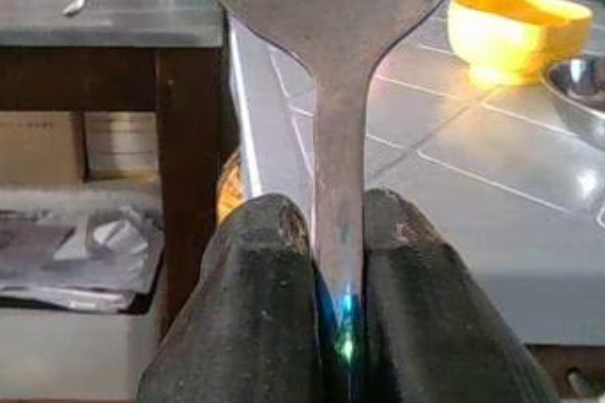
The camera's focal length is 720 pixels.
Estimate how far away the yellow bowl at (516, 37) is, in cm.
51.9
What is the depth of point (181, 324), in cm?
7.2
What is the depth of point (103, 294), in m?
1.078
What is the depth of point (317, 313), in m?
0.072
